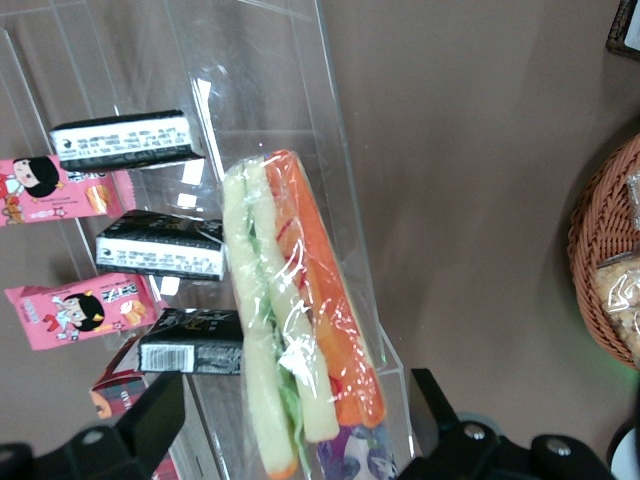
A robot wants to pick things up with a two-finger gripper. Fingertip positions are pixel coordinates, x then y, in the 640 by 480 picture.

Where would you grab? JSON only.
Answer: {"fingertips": [[138, 98], [155, 181]]}

